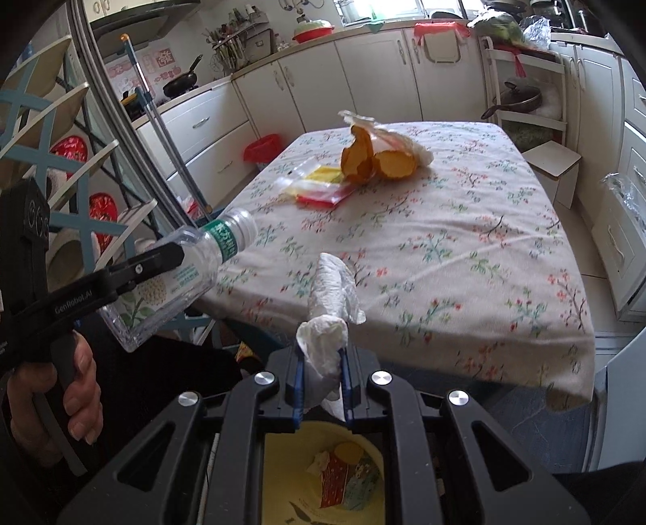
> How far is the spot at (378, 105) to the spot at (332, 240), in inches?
about 49.4 inches
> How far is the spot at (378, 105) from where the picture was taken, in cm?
about 111.9 centimetres
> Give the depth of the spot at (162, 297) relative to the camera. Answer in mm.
about 149 millimetres
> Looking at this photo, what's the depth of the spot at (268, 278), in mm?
about 252 millimetres
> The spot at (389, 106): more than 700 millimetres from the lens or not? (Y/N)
Y
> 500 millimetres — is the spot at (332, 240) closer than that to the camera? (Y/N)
Y
